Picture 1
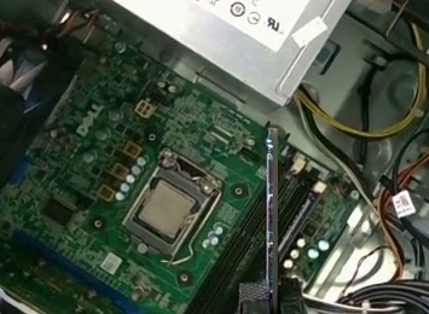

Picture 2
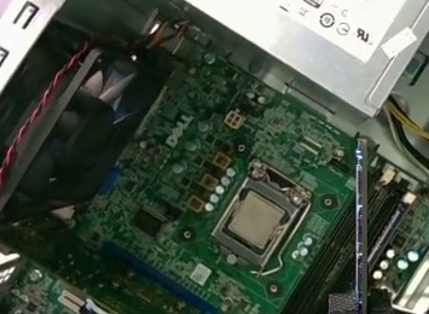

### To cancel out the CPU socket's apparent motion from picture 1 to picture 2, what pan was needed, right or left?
Right.

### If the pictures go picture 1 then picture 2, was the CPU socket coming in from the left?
Yes.

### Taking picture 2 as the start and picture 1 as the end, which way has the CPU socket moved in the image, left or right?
Left.

